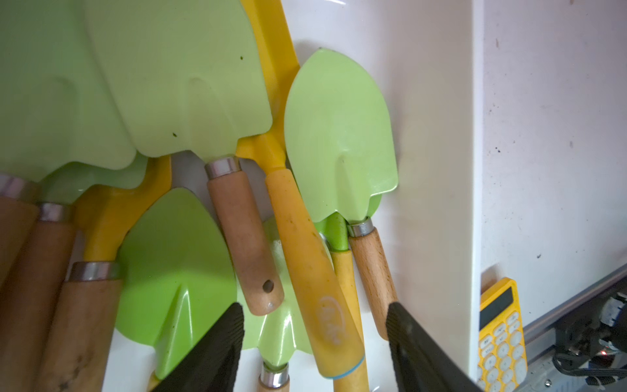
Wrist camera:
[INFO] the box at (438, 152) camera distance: 128 millimeters
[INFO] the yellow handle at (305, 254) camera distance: 111 millimeters
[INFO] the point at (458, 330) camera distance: 129 millimeters
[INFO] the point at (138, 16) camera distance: 98 millimeters
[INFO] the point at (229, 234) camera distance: 122 millimeters
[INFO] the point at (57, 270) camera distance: 95 millimeters
